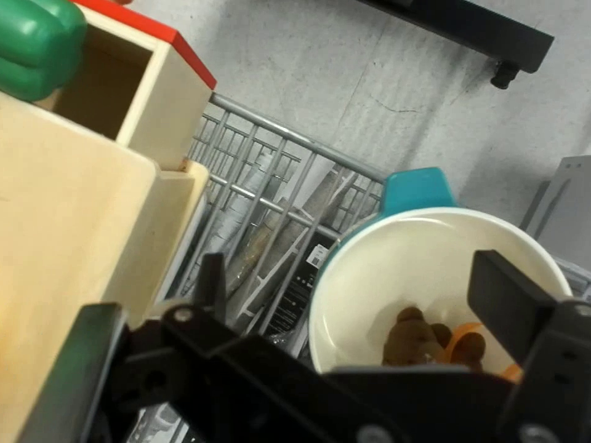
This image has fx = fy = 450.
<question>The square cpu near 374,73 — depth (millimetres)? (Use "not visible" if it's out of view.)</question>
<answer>not visible</answer>
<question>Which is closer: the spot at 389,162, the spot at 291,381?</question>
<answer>the spot at 291,381</answer>
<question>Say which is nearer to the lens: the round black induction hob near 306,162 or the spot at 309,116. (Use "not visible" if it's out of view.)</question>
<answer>not visible</answer>
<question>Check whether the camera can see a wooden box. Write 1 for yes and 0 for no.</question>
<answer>1</answer>
